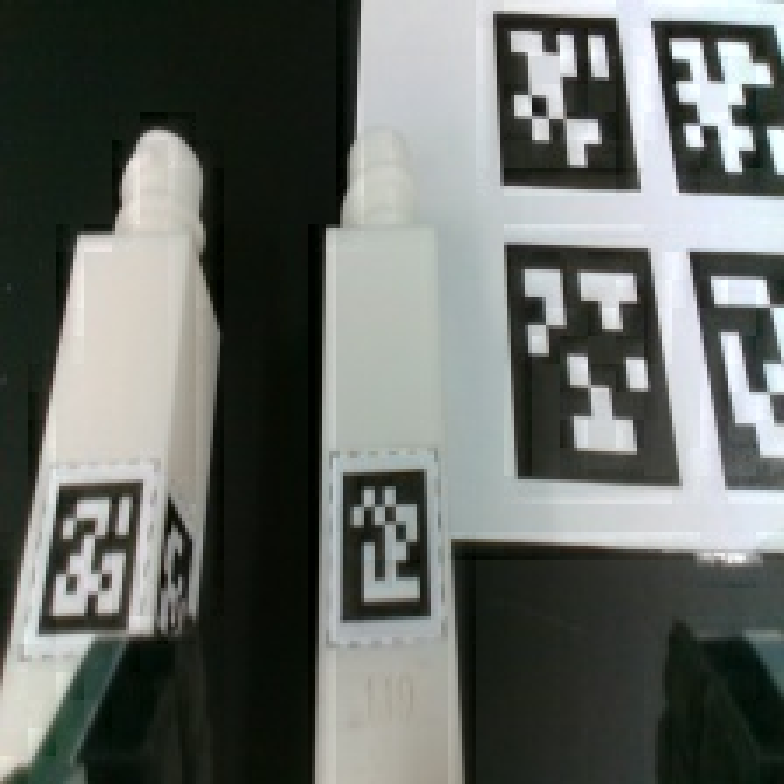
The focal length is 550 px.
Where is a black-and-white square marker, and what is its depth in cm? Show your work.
Location: (561, 92)
Edge pixels: (498, 101), (624, 101)
Size in the image = 624 - 498 = 126 px
Real size ~ 4.6 cm
Distance from the camera = focal length * real size / size in the image = 550 * 4.6 / 126 = 20.1 cm
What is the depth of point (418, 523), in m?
0.126
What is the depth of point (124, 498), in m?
0.127
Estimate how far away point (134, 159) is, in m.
0.161
